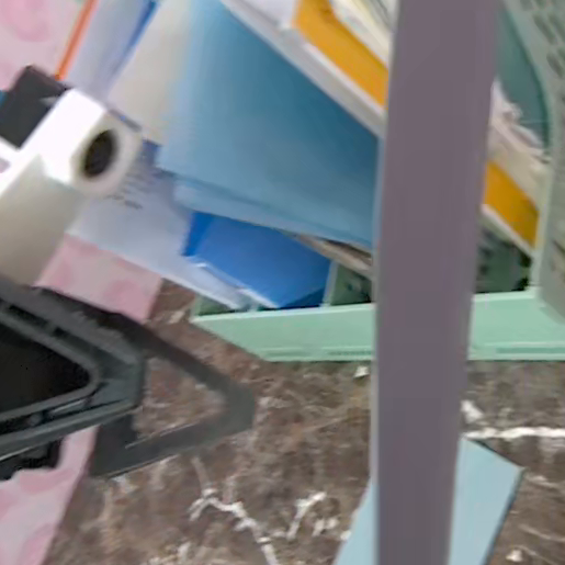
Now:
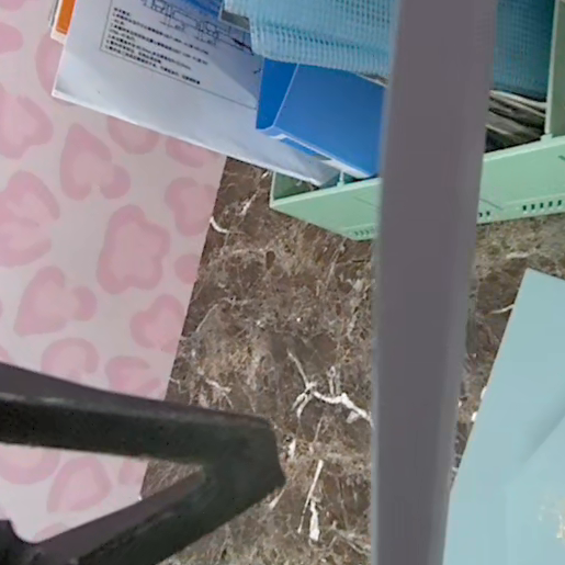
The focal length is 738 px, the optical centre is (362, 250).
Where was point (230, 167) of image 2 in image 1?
[164, 281]
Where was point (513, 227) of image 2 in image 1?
hidden
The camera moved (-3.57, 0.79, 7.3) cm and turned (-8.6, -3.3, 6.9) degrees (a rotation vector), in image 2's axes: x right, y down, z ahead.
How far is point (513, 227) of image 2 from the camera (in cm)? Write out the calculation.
Match in image 1: hidden, so can't triangulate
Depth by eye ≈ 49.0 cm
